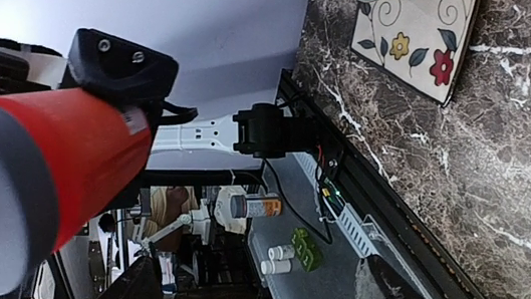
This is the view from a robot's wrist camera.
Prompt: If the arm reached for the image centre instead of the flowered tray at (413,33), which way would it be off from the flowered tray at (413,33), left or right?
Response: left

Prompt: From the middle of the image, which direction, right or left, should a sideways sweep go so that it meets the grey cap at (2,217) on its way to the border?
Response: left

Prompt: Does a rightward nudge carry the grey cap at (2,217) away from the centre or toward the centre of the image?
Response: toward the centre

